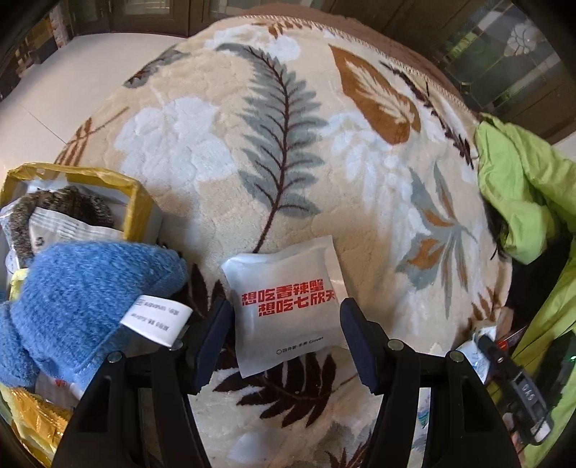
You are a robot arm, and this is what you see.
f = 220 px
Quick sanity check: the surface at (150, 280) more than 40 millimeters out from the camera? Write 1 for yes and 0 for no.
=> 1
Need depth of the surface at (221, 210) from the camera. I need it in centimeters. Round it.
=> about 14 centimeters
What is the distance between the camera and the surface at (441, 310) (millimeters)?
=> about 174 millimeters
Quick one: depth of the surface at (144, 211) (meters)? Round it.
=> about 0.09 meters
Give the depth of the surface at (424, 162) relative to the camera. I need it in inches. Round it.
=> about 8 inches
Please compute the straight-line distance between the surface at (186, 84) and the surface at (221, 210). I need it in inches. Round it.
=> about 5 inches
